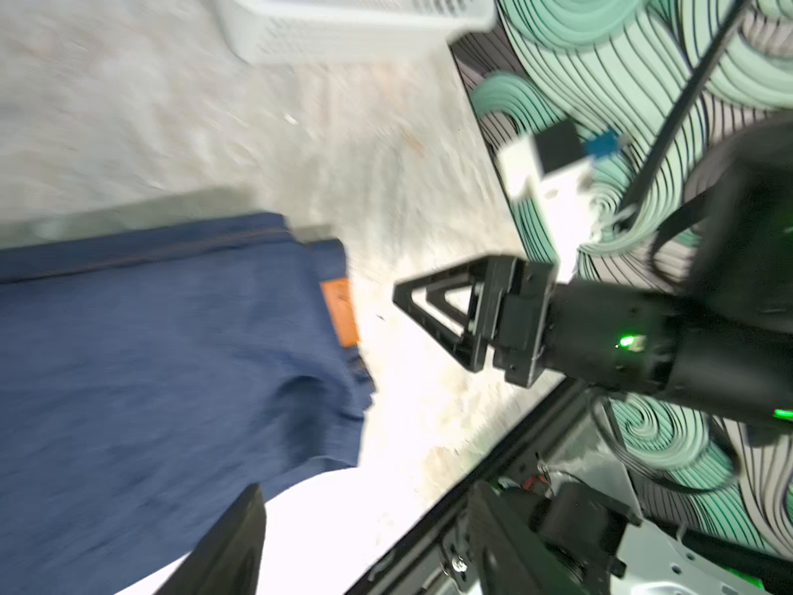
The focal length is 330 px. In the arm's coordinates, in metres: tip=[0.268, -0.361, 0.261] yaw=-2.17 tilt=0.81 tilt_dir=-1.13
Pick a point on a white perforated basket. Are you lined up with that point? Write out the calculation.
White perforated basket: at (276, 31)
Spot straight below the gripper: (243, 413)
Error right in the image ≈ -0.004 m
Error up in the image ≈ 0.317 m
Image right, in the arm's axes = (cos(yaw), sin(yaw)) = (cos(-2.17), sin(-2.17)) = (-0.564, -0.826)
Image up, in the arm's axes = (-sin(yaw), cos(yaw)) = (0.826, -0.564)
Move = error right × image right + error up × image up = -0.004 × (-0.564, -0.826) + 0.317 × (0.826, -0.564) = (0.264, -0.175) m
Goal = tip + move = (0.268, -0.361) + (0.264, -0.175) = (0.532, -0.536) m
Length of the move = √(0.264² + (-0.175)²) = 0.317 m
Lined up (within 0.02 m)? 0.317 ≥ 0.02, so no
